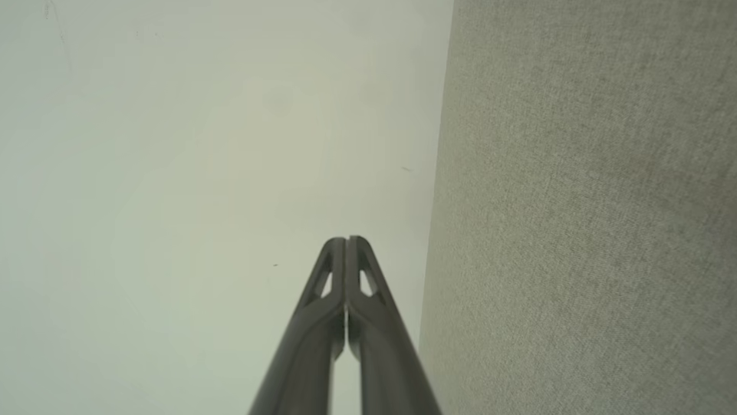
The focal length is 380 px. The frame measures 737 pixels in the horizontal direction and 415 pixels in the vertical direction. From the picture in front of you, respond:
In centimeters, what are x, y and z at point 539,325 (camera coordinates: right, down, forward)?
(10.0, 6.9, 21.7)

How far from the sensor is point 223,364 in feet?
2.314

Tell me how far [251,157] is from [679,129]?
1.875 feet

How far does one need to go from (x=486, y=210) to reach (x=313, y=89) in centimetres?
39.3

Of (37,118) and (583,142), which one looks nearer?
(583,142)

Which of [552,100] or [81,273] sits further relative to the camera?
[81,273]

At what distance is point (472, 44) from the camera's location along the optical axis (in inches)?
12.76

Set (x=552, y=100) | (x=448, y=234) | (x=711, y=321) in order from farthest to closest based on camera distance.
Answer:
(x=448, y=234) > (x=552, y=100) > (x=711, y=321)

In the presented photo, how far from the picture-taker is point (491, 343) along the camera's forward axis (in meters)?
0.277

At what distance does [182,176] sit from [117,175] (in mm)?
102

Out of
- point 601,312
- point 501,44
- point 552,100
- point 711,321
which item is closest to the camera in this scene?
point 711,321

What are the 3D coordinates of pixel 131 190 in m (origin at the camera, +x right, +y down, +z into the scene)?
(-0.393, -0.029, 0.612)

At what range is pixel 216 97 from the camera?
0.583 meters

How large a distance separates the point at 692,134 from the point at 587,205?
0.055 meters

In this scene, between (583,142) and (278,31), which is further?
(278,31)

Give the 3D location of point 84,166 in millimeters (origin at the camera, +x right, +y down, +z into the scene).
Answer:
(-454, -67, 589)

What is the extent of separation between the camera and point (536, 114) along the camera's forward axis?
0.224m

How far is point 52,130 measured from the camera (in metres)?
0.563

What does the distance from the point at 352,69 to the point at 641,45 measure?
473mm

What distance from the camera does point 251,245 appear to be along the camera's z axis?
66.8 centimetres

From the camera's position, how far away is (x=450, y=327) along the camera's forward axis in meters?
0.368

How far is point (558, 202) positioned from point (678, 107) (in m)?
0.073

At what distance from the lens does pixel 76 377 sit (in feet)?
2.262
